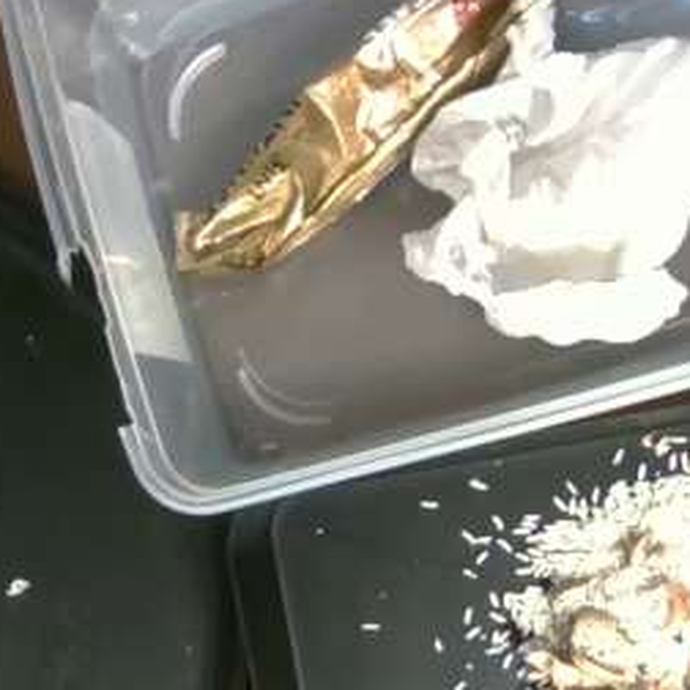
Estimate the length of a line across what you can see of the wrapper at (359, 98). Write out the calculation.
Physical size ≈ 3.6 cm
Edges: (331, 70), (406, 146)
Apparent size = √((406 − 331)² + (146 − 70)²) = 107 px
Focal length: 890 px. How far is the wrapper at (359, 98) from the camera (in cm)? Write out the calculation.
Distance from the camera = focal length × physical size ÷ apparent size = 890 × 3.6 ÷ 107 = 29.9 cm
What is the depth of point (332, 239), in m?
0.33
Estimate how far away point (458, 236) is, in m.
0.28
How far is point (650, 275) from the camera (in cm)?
28.1
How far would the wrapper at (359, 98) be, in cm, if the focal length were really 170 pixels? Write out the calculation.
Distance from the camera = focal length × physical size ÷ apparent size = 170 × 3.6 ÷ 107 = 5.7 cm
